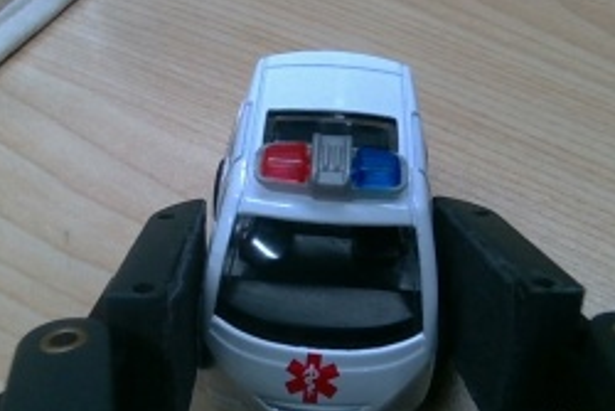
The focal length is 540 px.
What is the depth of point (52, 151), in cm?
13.3
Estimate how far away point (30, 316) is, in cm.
11.1
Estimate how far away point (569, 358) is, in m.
0.068
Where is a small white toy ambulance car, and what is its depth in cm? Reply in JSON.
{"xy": [321, 294], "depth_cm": 7.8}
